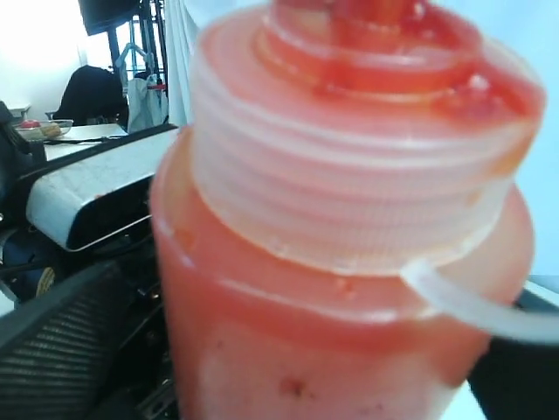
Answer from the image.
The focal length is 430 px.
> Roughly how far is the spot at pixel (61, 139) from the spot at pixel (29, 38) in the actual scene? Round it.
1.6 m
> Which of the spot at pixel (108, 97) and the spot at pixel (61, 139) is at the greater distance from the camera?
the spot at pixel (108, 97)
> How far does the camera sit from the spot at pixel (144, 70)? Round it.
3.6 m
